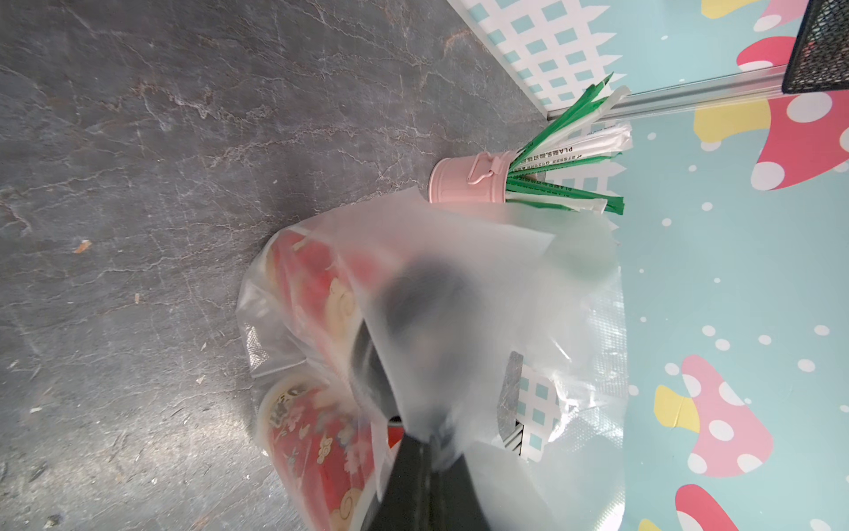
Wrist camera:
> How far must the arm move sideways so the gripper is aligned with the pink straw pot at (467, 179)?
0.049 m to the right
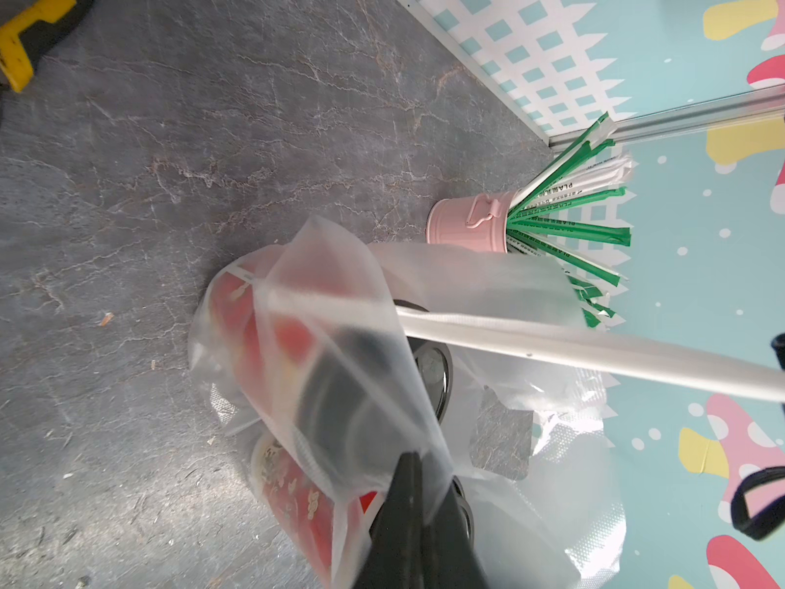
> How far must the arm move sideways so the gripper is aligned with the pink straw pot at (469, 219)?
0.061 m to the right
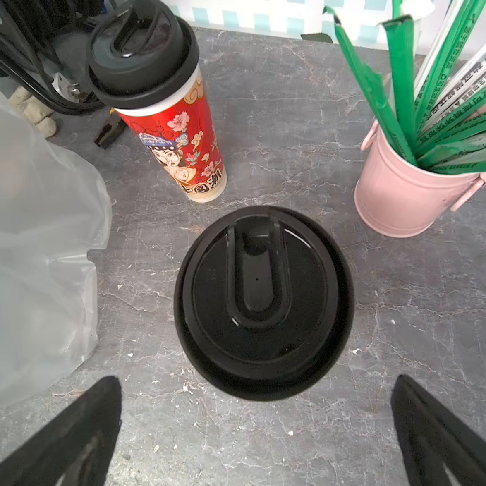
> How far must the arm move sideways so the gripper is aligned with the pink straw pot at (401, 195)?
0.127 m to the right
